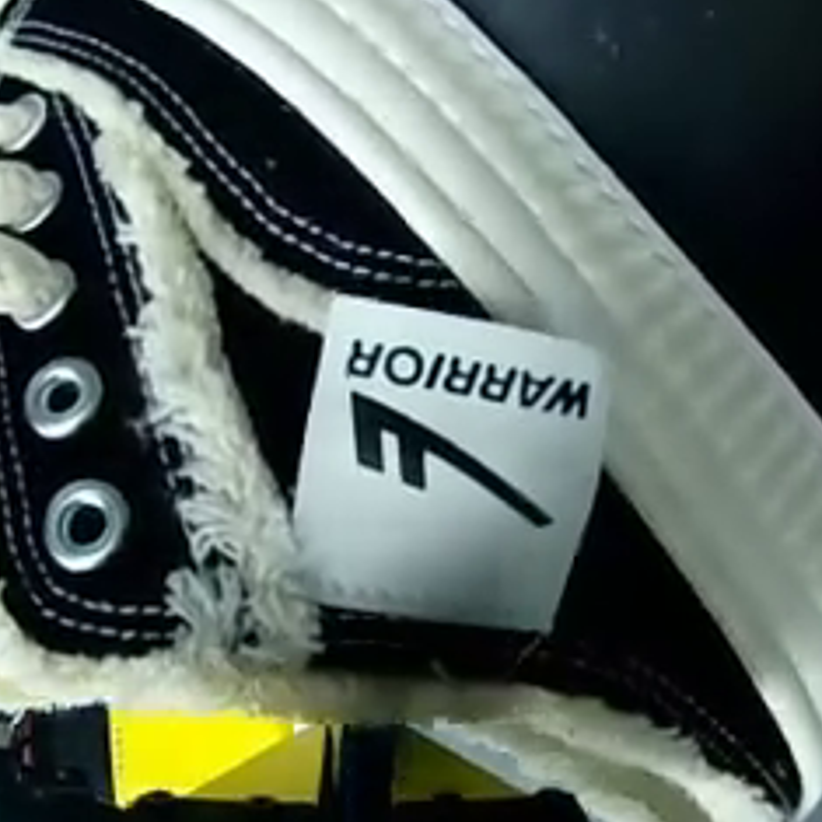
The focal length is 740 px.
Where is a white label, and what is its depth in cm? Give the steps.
Location: (452, 442)
Endpoints: (421, 618), (476, 322)
Size in pixels = sqrt((476 - 421)^2 + (618 - 322)^2) = 301 px
True size: about 3.5 cm
Distance = focal length * true size / size in pixels = 740 * 3.5 / 301 = 8.6 cm
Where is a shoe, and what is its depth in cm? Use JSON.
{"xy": [236, 145], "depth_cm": 9.6}
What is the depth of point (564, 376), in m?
0.084
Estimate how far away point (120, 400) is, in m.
0.090
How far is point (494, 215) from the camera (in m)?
0.090
